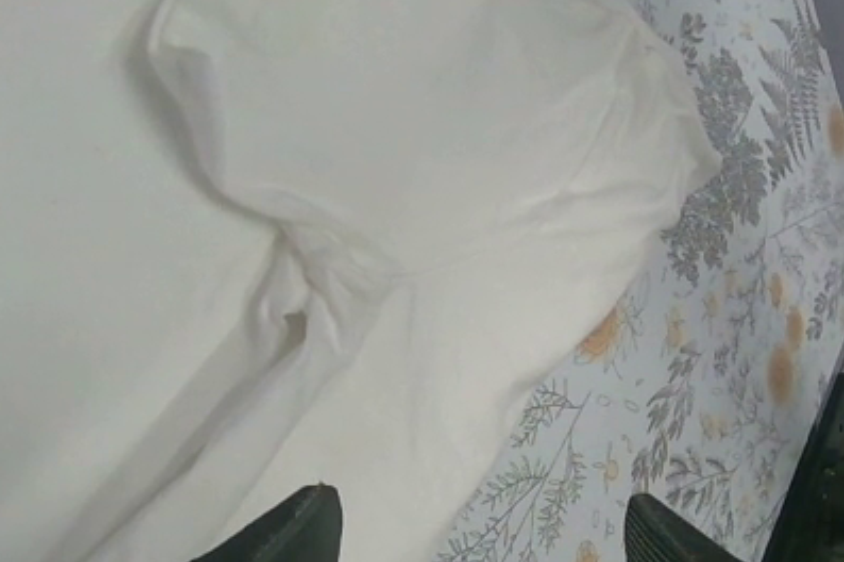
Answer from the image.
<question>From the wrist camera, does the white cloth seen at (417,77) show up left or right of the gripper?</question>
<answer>Pretty sure it's left.</answer>
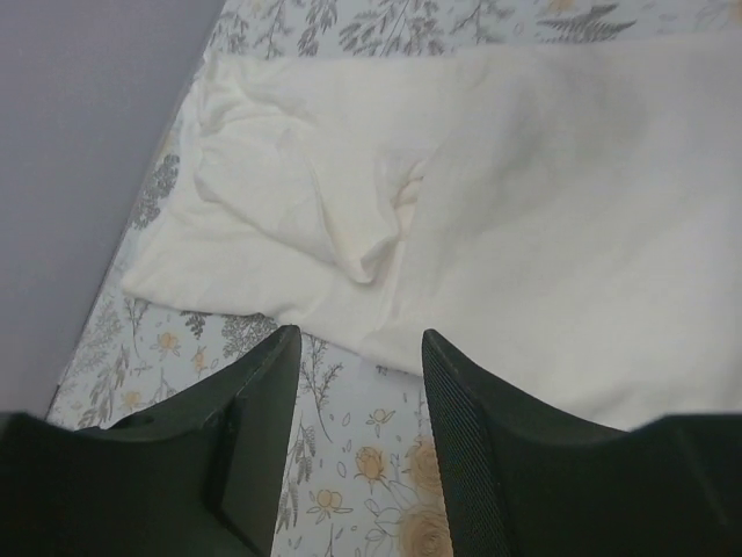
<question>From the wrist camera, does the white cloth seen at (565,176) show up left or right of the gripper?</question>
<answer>Pretty sure it's right.</answer>
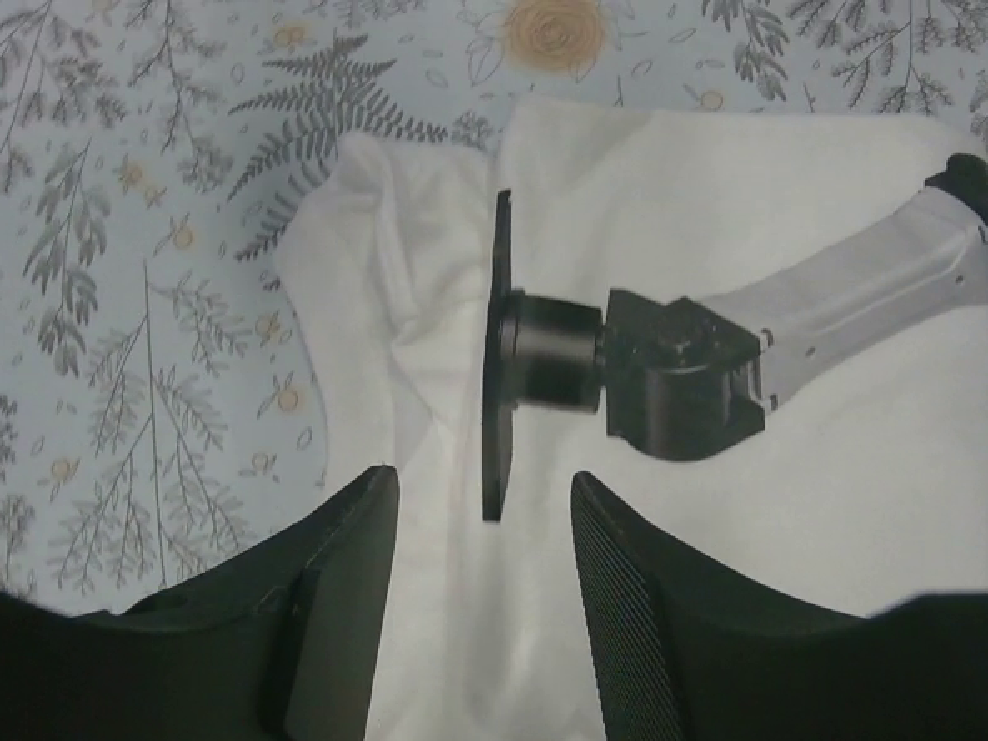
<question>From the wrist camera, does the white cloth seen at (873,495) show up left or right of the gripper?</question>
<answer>Pretty sure it's right.</answer>
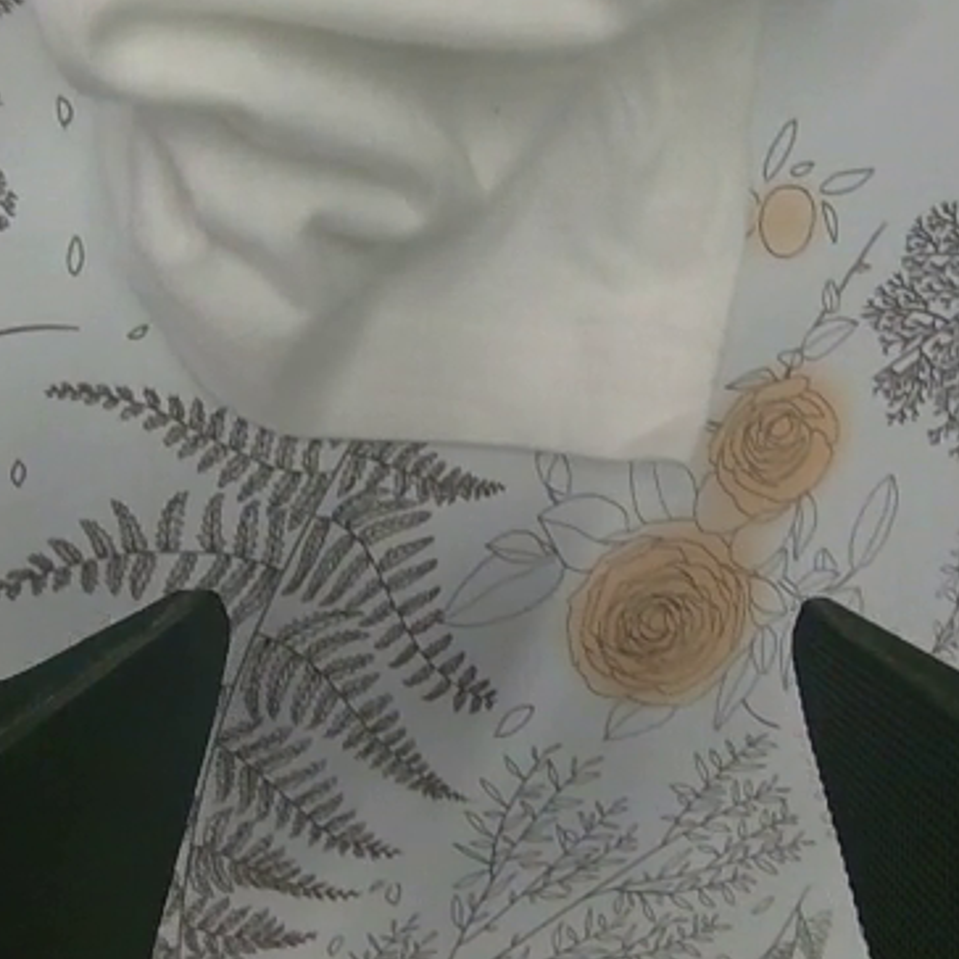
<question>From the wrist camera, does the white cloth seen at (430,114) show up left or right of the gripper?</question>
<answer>Pretty sure it's left.</answer>
